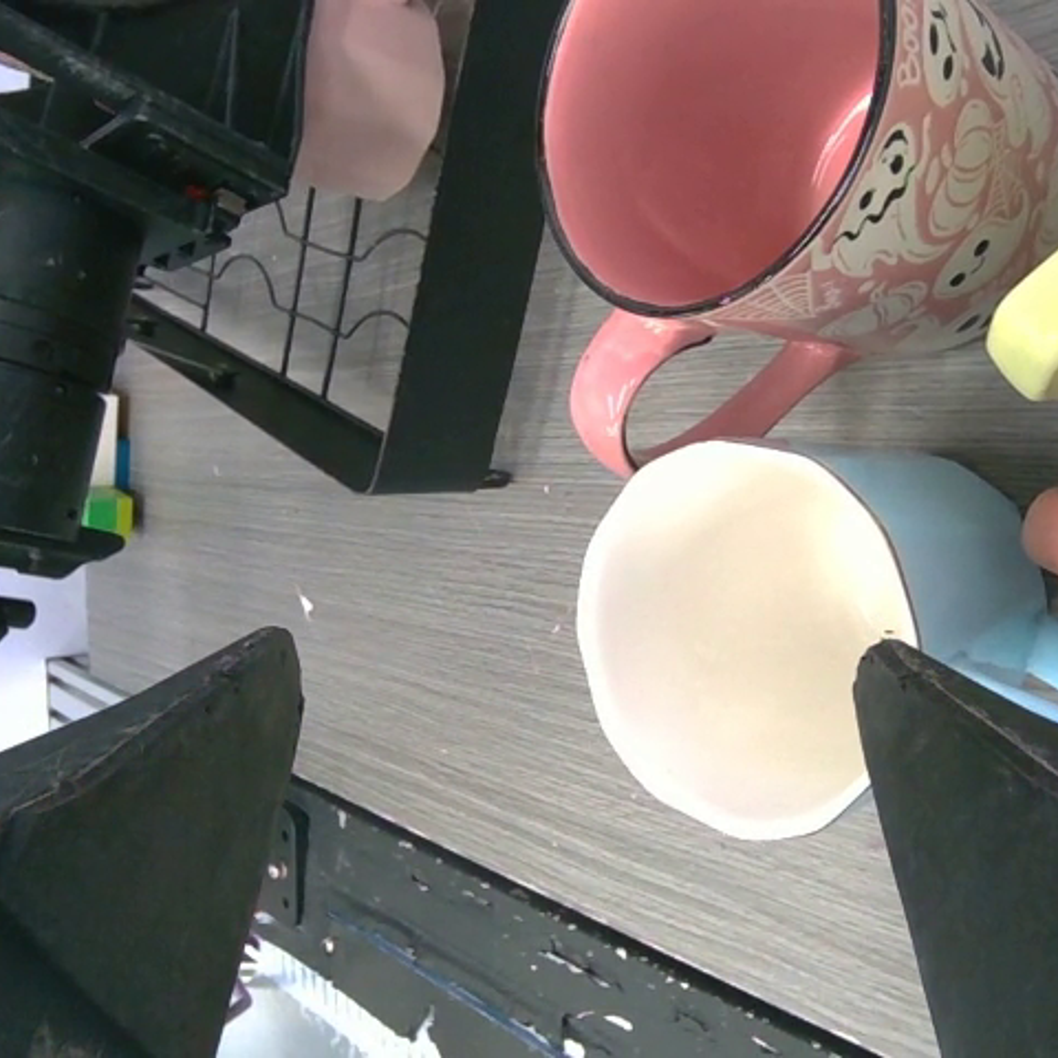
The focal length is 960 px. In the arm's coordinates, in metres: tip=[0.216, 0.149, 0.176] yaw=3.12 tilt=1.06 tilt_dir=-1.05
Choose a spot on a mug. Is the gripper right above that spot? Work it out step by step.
Mug: at (779, 556)
Where the gripper would land: (980, 590)
Error right in the picture ≈ -0.014 m
Error up in the picture ≈ 0.012 m
Picture right, in the arm's axes = (cos(yaw), sin(yaw)) = (cos(3.12), sin(3.12)) = (-1.000, 0.022)
Picture up, in the arm's axes = (-sin(yaw), cos(yaw)) = (-0.022, -1.000)
Move = error right × picture right + error up × picture up = -0.014 × (-1.000, 0.022) + 0.012 × (-0.022, -1.000) = (0.014, -0.012) m
Goal = tip + move = (0.216, 0.149) + (0.014, -0.012) = (0.230, 0.137) m
Distance to move = √(0.014² + (-0.012)²) = 0.018 m
Lined up (within 0.02 m)? 0.018 < 0.02, so yes
